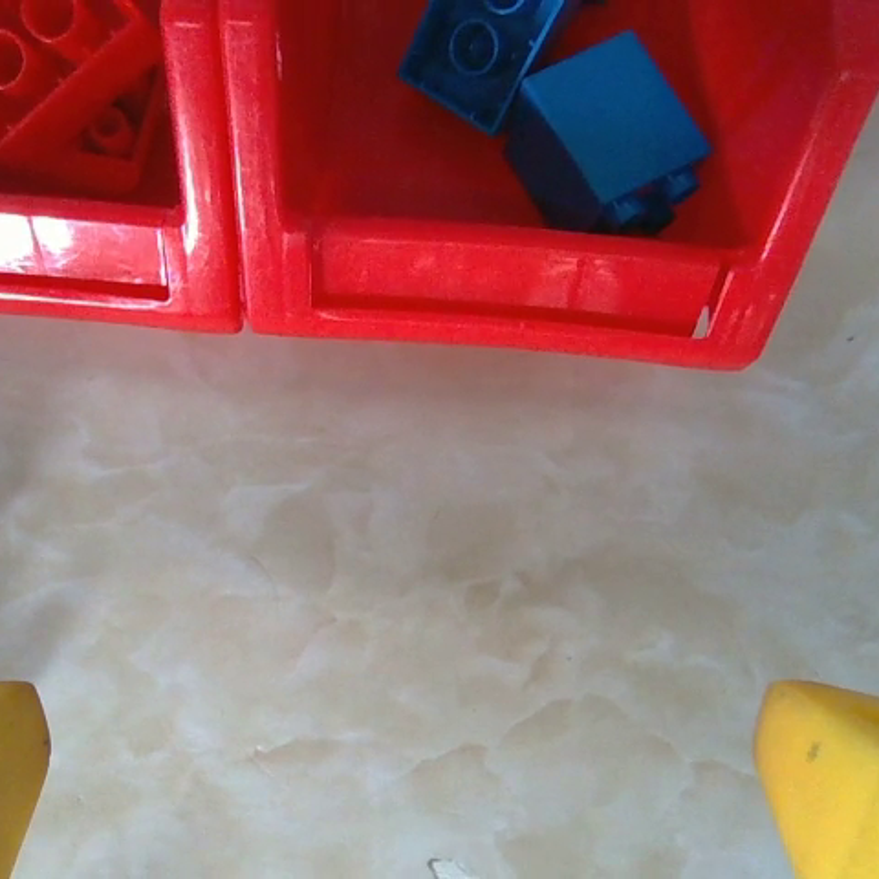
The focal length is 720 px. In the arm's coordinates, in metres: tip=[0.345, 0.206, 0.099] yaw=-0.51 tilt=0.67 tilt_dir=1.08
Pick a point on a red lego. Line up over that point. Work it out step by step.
Red lego: pixel (33, 65)
Spot straight below the gripper: (406, 665)
Error right in the picture ~ -0.085 m
Error up in the picture ~ 0.135 m
Picture right, in the arm's axes = (cos(yaw), sin(yaw)) = (cos(-0.51), sin(-0.51)) = (0.873, -0.488)
Picture up, in the arm's axes = (-sin(yaw), cos(yaw)) = (0.488, 0.873)
Move = error right * picture right + error up * picture up = -0.085 * (0.873, -0.488) + 0.135 * (0.488, 0.873) = (-0.008, 0.159) m
Target = tip + move = (0.345, 0.206) + (-0.008, 0.159) = (0.337, 0.365) m
Length of the move = sqrt((-0.008)**2 + 0.159**2) = 0.159 m
Already lined up (within 0.02 m)? 0.159 >= 0.02, so no
